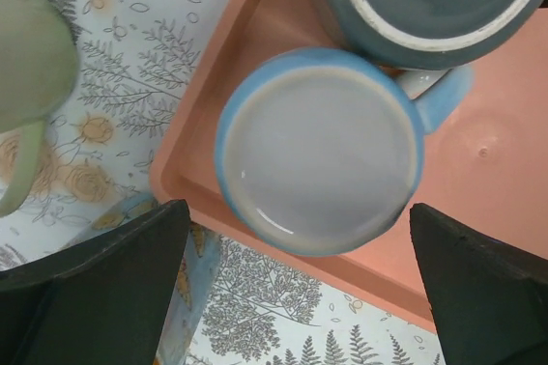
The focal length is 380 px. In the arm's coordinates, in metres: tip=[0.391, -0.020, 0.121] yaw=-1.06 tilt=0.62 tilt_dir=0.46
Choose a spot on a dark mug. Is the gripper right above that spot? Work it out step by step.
Dark mug: at (432, 0)
Spot straight below the gripper: (298, 211)
Offset right in the image: about 0.045 m
Offset up in the image: about 0.078 m
Image right, in the arm's axes = (cos(yaw), sin(yaw)) = (cos(-1.06), sin(-1.06)) = (0.489, -0.872)
Image up, in the arm's axes = (-sin(yaw), cos(yaw)) = (0.872, 0.489)
Move = offset right * image right + offset up * image up = 0.045 * (0.489, -0.872) + 0.078 * (0.872, 0.489) = (0.090, -0.001) m
New position = tip + move = (0.391, -0.020) + (0.090, -0.001) = (0.481, -0.021) m
Distance to move = sqrt(0.090^2 + (-0.001)^2) = 0.090 m
Lined up (within 0.02 m)? 0.090 >= 0.02, so no
